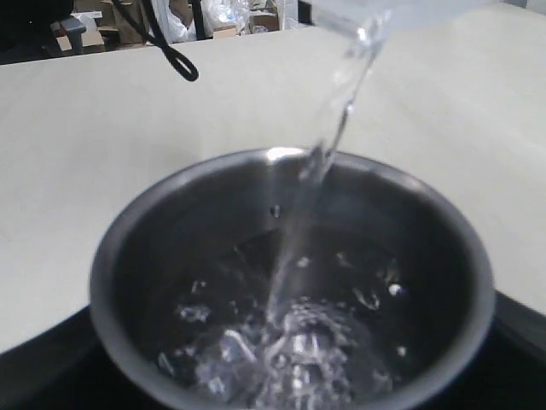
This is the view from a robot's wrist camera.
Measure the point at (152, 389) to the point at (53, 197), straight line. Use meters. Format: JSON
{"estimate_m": 0.223}
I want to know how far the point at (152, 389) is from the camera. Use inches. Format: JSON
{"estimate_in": 2.2}
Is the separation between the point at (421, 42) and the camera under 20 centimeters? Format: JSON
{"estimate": false}
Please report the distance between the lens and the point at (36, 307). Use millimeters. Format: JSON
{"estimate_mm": 179}
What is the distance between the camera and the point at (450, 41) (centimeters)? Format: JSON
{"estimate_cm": 44.4}
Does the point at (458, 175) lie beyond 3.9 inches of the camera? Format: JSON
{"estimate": true}
